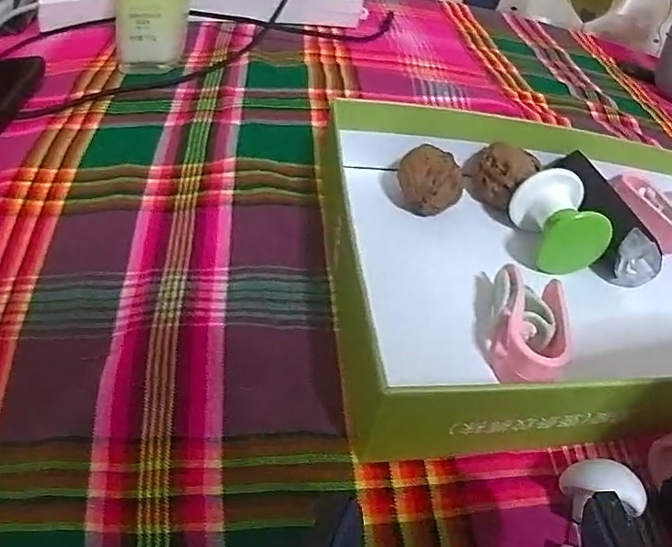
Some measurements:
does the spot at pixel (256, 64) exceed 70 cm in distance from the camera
No.
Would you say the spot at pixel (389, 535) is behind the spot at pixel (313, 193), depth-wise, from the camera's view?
No.
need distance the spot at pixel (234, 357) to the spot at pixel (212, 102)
~16.9 cm.
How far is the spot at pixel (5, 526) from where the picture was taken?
~12.5 cm.
